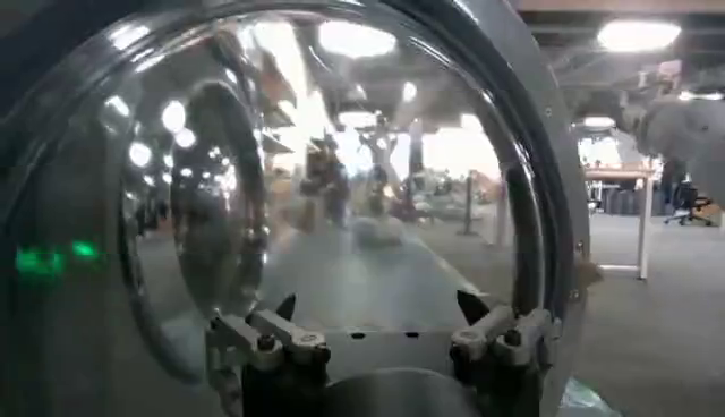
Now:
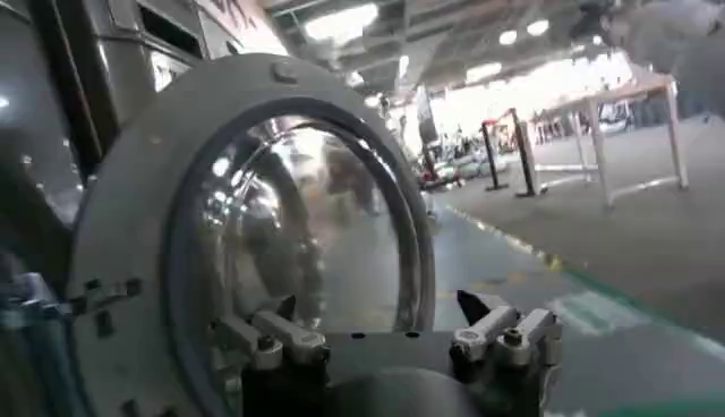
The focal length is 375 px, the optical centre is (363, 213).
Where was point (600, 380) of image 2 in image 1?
out of view
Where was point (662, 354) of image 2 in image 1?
out of view
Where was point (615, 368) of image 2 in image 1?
out of view
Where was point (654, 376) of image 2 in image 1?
out of view
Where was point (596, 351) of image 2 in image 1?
out of view
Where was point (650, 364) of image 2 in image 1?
out of view
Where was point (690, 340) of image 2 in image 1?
out of view
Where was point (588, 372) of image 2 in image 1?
out of view
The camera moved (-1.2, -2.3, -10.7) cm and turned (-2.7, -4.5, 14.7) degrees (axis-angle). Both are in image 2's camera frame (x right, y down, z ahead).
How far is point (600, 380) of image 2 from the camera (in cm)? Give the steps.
Same point in image 1: out of view, so can't triangulate
Depth by eye ≈ 92.6 cm
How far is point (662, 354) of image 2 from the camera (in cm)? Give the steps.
Same point in image 1: out of view, so can't triangulate
Depth by eye ≈ 96.1 cm
